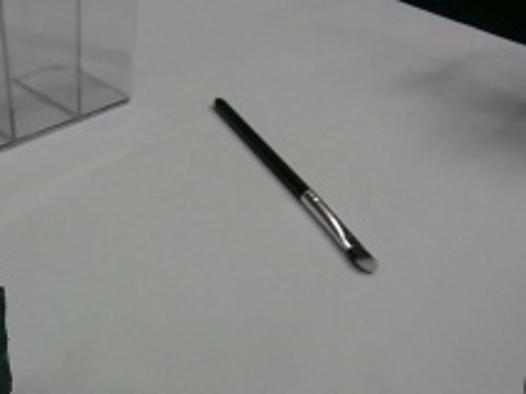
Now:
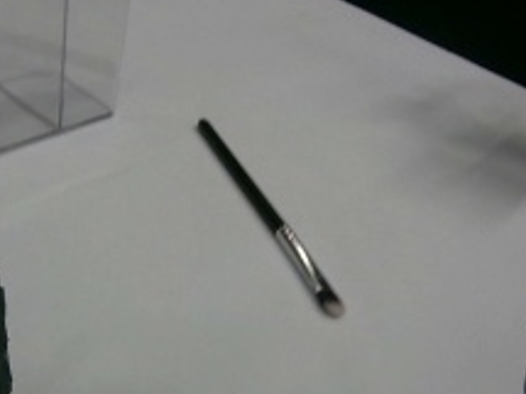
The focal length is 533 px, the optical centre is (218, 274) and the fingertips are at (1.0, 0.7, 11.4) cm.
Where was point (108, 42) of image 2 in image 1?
[121, 36]
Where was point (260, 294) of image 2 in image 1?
[289, 255]
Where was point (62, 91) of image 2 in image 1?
[79, 82]
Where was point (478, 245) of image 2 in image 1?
[508, 202]
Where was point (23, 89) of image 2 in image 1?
[41, 82]
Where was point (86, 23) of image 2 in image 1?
[99, 20]
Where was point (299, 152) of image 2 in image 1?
[317, 124]
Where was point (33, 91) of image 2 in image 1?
[51, 84]
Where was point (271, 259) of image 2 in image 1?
[297, 222]
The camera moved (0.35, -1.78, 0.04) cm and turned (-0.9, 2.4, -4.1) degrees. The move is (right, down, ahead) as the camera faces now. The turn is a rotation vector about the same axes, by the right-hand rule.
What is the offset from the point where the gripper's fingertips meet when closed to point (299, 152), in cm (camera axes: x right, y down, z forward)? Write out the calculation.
In image 1: (317, 124)
Lens distortion: small
Corrected for the turn = (317, 124) rotated by (0.9, -2.4, 4.1) degrees = (305, 123)
Disparity in y = 123 - 152 = -29 px
Pixels from centre = 123 - 274 = -151 px
Depth = (focal length * move down - pixels from centre * move ahead) / disparity = (533 * (-1.78) - (-151) * 0.04) / (-29) = (-948.74 - (-6.04)) / (-29) = -942.7 / (-29) = 32.5 cm
Right of the camera = (x - centre x) * depth / focal length = (299 - 218) * 32.5 / 533 = 4.9 cm
Down from the camera = (y - centre y) * depth / focal length = (152 - 274) * 32.5 / 533 = -7.4 cm
From the fingertips = (right, down, depth) - fingertips = (4.9, -7.4, 32.5) - (1.0, 0.7, 11.4) = (3.9, -8.1, 21.1) cm
Between the fingers? no
